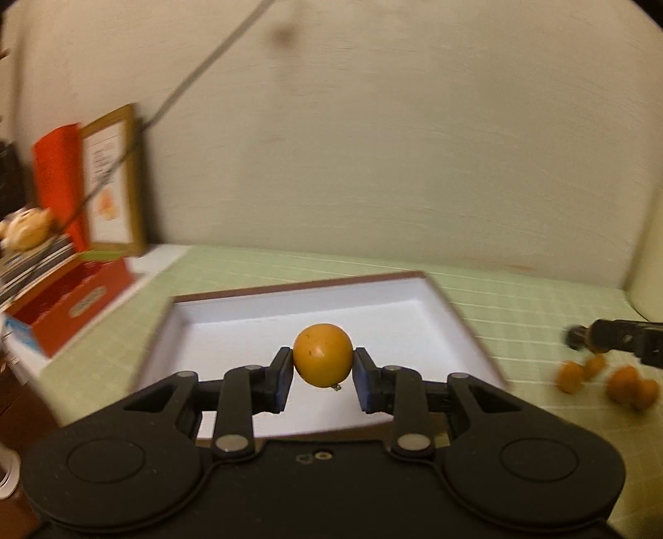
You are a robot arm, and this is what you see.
Say how far the spot at (391,356) is from the green checked tablecloth @ (517,298). Report lengths in m. 0.230 m.
Say how far the smooth orange fruit @ (323,355) is from the open box @ (398,298). Report lengths in m. 0.276 m.
Say how far the spot at (291,168) is from the spot at (502,103). Report lengths in m. 0.364 m.
Say how far the spot at (81,385) is from the spot at (534,152). Report lengths in m. 0.708 m.
Say how far the spot at (281,96) is from the spot at (460,261). Report lengths in m. 0.411 m.
please estimate depth for the green checked tablecloth @ (517,298)
Report lengths in m. 0.388 m.
